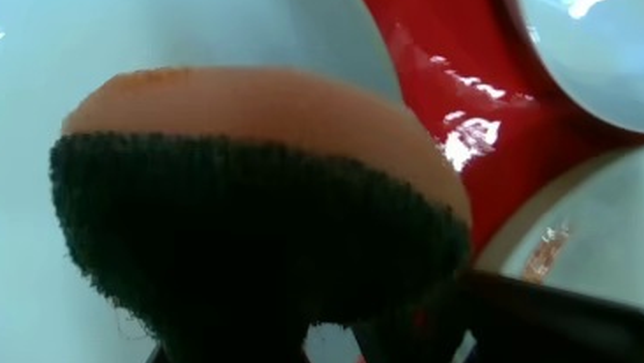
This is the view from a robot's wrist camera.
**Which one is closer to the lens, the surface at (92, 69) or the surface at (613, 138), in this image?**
the surface at (92, 69)

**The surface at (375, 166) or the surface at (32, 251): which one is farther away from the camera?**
the surface at (32, 251)

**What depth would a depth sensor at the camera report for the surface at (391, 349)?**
165mm

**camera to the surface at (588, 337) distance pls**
128mm

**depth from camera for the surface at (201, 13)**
153mm

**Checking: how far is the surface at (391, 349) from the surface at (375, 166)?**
103mm

